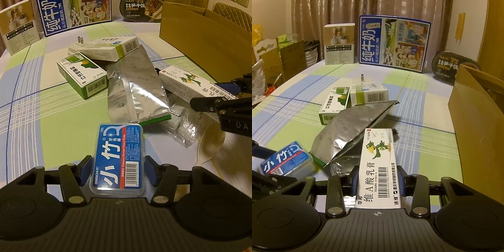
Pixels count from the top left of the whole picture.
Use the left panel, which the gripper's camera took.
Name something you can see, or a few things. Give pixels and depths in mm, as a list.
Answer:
- checked bench (24, 120): 209 mm
- blue dental floss case (118, 158): 141 mm

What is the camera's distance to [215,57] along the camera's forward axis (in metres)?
0.25

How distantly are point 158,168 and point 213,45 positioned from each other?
0.30 m

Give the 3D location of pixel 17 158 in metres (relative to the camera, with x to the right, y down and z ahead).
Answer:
(-0.163, 0.050, 0.169)

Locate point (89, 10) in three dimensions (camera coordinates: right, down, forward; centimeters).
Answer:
(-13.2, -43.6, 40.7)

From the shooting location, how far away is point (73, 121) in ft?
0.69

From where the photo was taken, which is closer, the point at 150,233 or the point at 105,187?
the point at 150,233

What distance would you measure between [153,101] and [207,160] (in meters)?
0.11

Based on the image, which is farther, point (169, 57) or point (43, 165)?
point (169, 57)

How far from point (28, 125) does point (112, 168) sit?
171mm

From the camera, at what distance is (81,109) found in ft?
0.74

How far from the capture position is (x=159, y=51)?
1.113 ft

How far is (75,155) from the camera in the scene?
0.588ft

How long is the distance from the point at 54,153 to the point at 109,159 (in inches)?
3.57

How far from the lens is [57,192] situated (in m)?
0.14

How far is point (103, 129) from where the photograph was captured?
161mm

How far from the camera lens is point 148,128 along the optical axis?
204mm
